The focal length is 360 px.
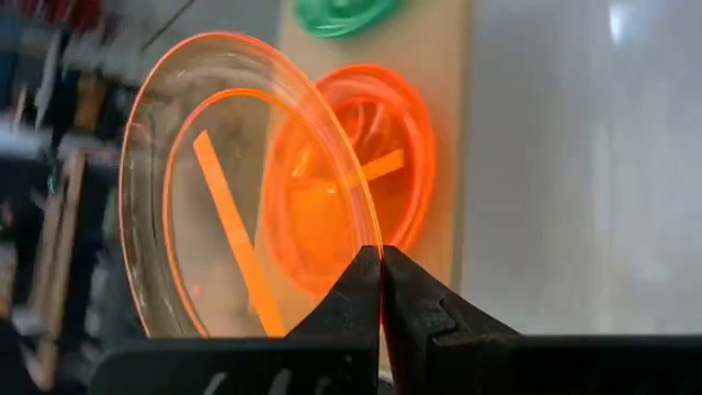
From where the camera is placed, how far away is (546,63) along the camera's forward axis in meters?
0.33

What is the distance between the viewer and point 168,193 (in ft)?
0.61

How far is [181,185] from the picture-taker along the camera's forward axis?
0.18 meters

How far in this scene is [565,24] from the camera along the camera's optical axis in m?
0.32

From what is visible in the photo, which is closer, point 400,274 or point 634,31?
point 400,274

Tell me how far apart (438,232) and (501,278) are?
0.15m

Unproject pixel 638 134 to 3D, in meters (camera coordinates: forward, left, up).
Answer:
(0.271, -0.220, 0.051)

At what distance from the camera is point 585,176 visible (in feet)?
0.96

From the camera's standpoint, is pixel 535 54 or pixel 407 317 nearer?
pixel 407 317

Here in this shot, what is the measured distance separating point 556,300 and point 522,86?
7.85 inches

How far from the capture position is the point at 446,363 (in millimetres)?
54

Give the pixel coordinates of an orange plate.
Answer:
(237, 203)

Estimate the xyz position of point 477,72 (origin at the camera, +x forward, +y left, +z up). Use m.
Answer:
(0.377, -0.132, 0.137)

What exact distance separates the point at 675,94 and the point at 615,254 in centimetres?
12.5

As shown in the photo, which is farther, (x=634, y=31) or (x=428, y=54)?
(x=634, y=31)

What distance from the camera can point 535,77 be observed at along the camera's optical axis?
0.33m

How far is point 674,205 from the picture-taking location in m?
0.25

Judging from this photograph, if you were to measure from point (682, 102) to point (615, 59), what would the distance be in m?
0.06
